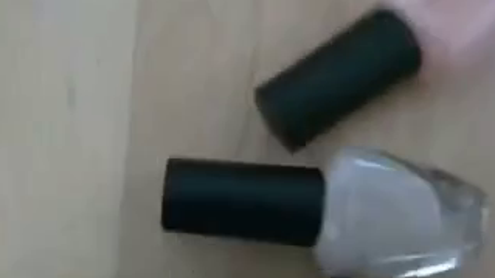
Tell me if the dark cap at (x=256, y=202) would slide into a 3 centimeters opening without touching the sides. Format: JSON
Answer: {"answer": true}
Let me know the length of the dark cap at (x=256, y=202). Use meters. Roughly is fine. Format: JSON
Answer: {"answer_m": 0.03}
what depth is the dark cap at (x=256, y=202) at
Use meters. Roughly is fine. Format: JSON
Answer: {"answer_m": 0.09}
